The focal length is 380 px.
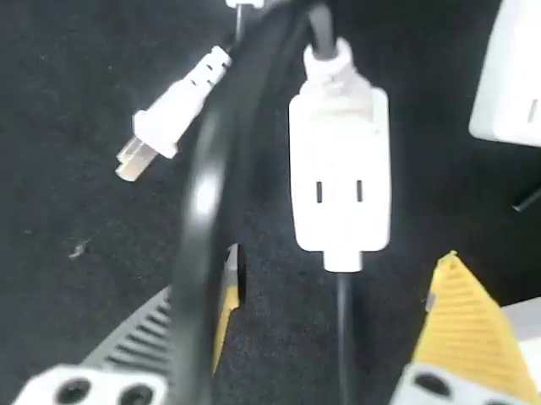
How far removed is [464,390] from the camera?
0.070m

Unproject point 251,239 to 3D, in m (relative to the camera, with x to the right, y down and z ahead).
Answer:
(-0.004, 0.016, 0.147)

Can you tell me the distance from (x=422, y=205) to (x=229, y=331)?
90mm

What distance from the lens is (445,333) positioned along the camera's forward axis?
0.088m

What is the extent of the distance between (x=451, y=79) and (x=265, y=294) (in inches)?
4.01

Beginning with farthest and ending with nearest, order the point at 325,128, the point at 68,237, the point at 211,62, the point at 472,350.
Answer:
1. the point at 68,237
2. the point at 211,62
3. the point at 325,128
4. the point at 472,350

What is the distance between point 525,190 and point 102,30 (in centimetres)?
15.7

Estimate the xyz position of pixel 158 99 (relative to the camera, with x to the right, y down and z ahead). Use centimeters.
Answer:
(-3.7, -3.5, 13.9)

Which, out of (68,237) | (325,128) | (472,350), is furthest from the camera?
(68,237)

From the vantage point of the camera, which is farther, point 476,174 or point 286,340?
point 286,340

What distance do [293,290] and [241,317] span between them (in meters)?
0.025

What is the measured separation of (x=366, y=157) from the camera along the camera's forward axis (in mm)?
106

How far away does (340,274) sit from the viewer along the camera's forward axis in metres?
0.147

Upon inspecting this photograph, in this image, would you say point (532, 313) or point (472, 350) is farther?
point (532, 313)

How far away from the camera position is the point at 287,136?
13.7 centimetres

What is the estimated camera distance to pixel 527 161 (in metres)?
0.130

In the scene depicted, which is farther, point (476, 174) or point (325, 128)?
point (476, 174)

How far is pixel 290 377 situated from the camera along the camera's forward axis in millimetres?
160

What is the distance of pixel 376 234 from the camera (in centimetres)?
11.1

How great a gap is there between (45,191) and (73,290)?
0.043m

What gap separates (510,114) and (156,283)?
135 mm

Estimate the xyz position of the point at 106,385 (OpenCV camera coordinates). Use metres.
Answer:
(-0.028, 0.034, 0.071)

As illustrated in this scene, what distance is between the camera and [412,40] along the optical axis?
0.125 metres
